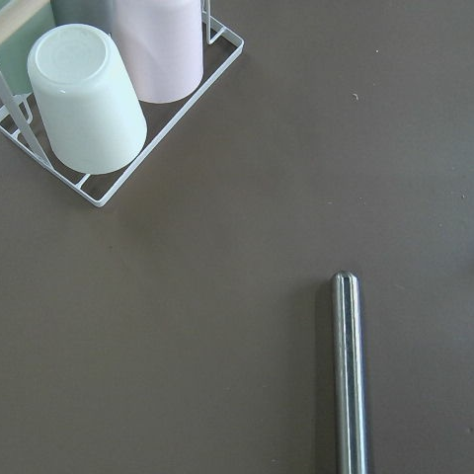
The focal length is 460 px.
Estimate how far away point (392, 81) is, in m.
0.488
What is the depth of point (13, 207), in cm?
42.1
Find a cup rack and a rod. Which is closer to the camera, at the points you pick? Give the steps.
Cup rack: at (16, 118), depth ≈ 35.3 cm
Rod: at (348, 318), depth ≈ 40.1 cm
Comparison: 35.3 < 40.1
Closer: cup rack
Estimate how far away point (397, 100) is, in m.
0.483
